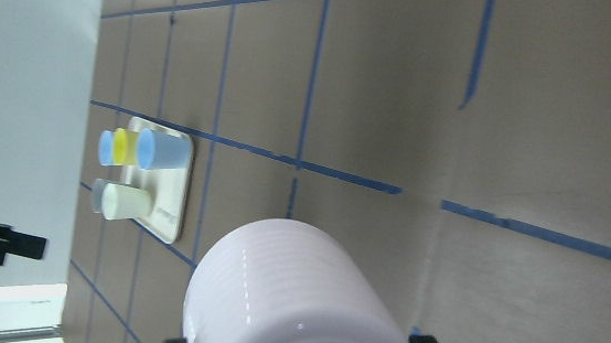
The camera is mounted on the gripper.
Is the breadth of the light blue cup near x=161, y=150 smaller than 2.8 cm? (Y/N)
N
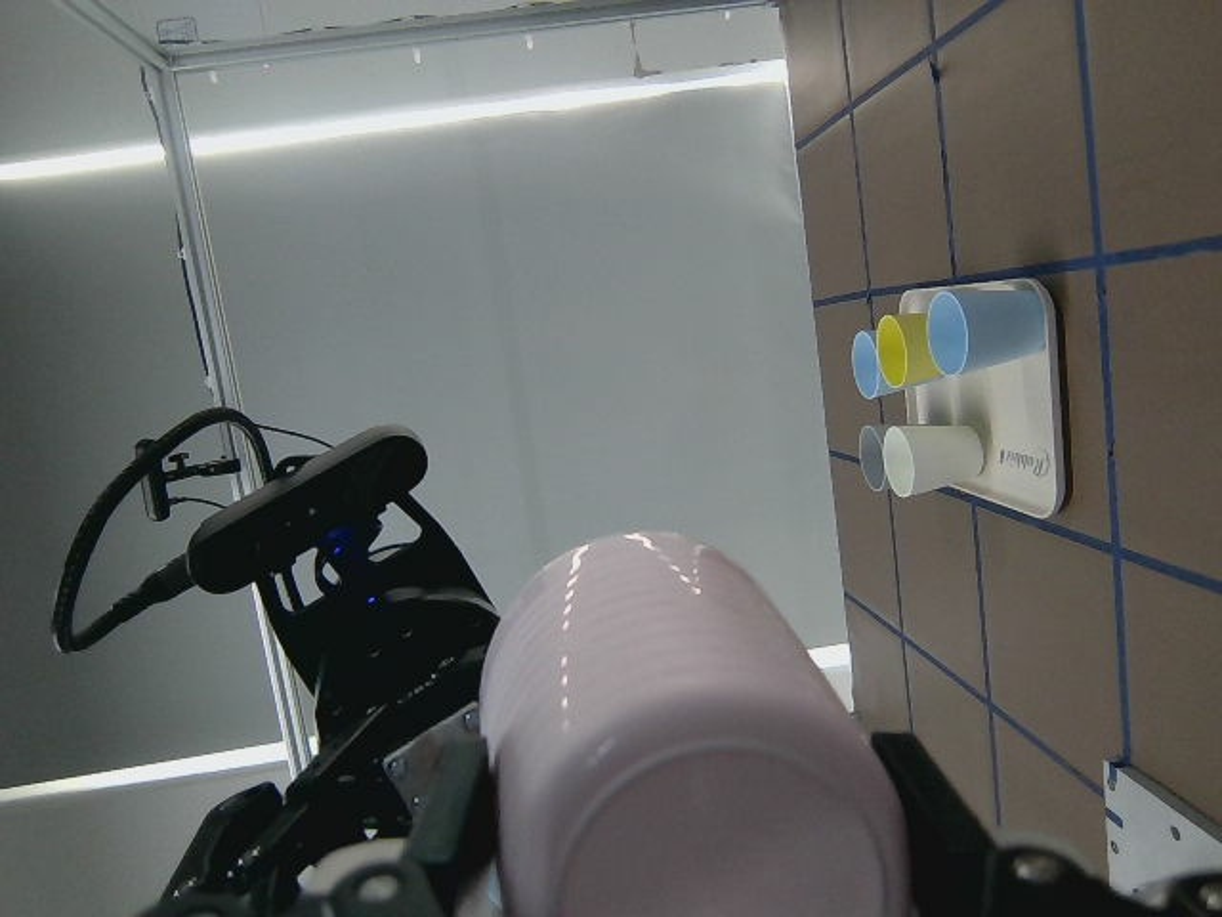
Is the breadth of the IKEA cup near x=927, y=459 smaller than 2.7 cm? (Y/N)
N
